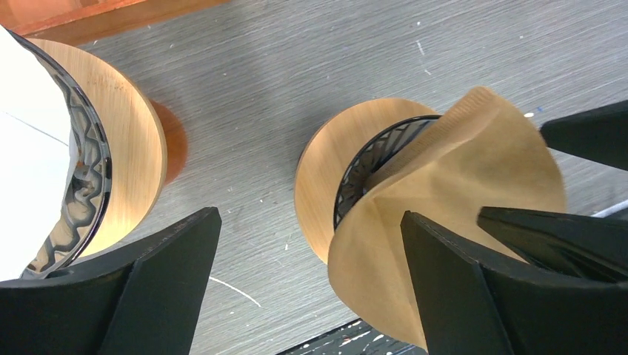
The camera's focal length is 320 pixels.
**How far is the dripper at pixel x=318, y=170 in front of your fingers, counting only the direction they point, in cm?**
Approximately 4.7 centimetres.

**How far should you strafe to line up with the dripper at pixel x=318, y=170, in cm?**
Should be 0.5 centimetres right.

